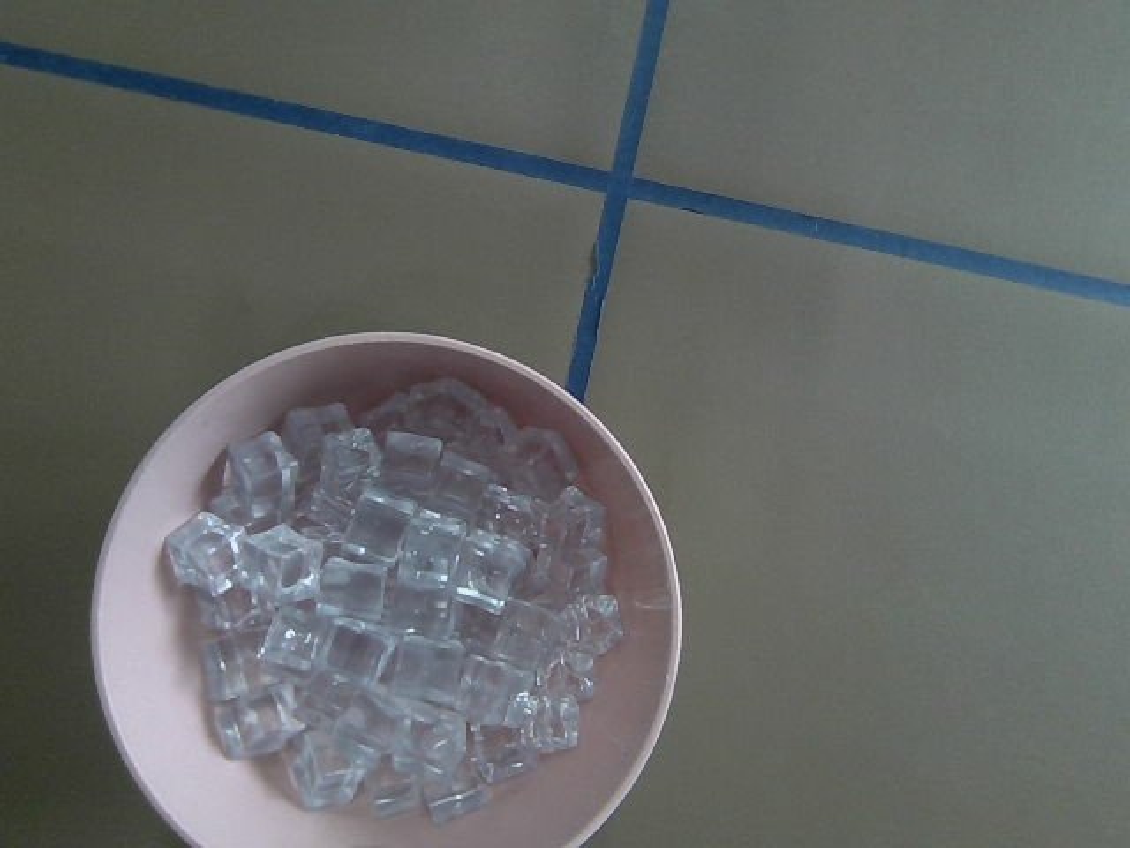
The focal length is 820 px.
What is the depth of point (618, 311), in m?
0.383
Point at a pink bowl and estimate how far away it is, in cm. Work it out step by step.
Position in the image: (221, 802)
Opposite edges: (94, 590), (678, 590)
Size in pixels = 678 − 94 = 584 px
Physical size ≈ 20.2 cm
Depth = focal length × physical size ÷ size in pixels = 820 × 20.2 ÷ 584 = 28.4 cm
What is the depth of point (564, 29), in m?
0.384
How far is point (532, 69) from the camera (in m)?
0.384
